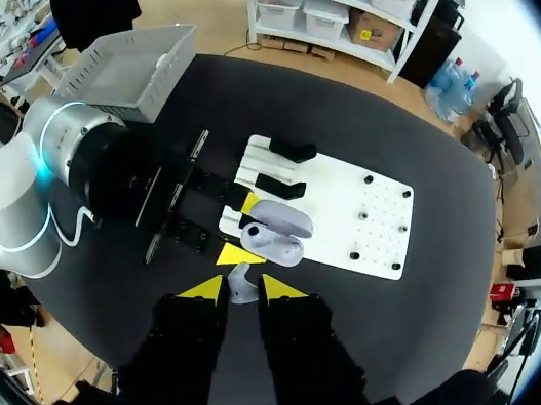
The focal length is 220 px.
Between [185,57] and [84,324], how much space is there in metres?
0.57

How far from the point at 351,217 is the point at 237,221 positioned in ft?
0.55

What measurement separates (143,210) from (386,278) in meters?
0.34

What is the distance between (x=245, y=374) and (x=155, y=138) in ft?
1.38

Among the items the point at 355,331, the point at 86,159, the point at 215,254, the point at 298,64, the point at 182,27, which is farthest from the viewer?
the point at 298,64

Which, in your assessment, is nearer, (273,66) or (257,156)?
(257,156)

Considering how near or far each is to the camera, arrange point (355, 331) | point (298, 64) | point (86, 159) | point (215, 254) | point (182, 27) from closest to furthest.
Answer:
point (86, 159) < point (215, 254) < point (355, 331) < point (182, 27) < point (298, 64)

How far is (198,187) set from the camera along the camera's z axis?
0.571 feet

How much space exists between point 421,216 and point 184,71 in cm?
54.7

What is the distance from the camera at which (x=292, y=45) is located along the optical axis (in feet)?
4.36

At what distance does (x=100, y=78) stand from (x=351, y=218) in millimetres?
670

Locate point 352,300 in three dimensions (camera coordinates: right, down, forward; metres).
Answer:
(0.125, 0.146, 0.285)

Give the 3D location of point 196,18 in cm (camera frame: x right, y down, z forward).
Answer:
(-67.3, -181.9, 146.9)

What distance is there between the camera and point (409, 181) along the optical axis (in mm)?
335

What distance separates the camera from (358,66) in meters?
1.38

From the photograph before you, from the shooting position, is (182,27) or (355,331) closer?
(355,331)

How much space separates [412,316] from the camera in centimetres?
28.0

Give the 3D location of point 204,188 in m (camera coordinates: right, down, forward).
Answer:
(-0.054, -0.012, 0.174)

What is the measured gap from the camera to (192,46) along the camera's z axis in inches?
14.05

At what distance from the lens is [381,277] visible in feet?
0.96

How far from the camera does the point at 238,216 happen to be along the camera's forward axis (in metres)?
0.30

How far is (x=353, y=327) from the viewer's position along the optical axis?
0.28 meters

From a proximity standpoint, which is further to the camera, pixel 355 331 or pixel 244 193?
pixel 355 331
